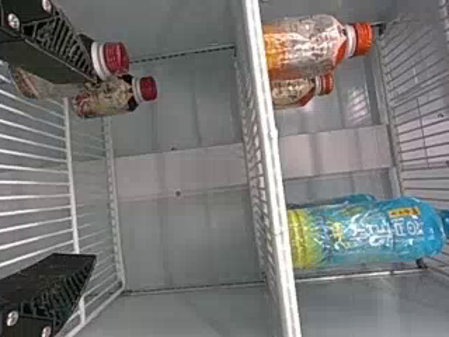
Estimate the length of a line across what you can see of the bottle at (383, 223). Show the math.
True span ≈ 6.2 cm
Endpoints: (381, 201), (388, 261)
Span in pixels = √((388 − 381)² + (261 − 201)²) = 60 px
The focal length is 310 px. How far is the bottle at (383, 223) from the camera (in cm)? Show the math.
Distance = focal length × true span / span in pixels = 310 × 6.2 / 60 = 32.0 cm
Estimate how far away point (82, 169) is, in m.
0.61
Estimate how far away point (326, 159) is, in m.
0.59
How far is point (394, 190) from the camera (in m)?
0.59
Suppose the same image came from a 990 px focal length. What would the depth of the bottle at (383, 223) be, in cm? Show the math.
Distance = focal length × true span / span in pixels = 990 × 6.2 / 60 = 102.3 cm
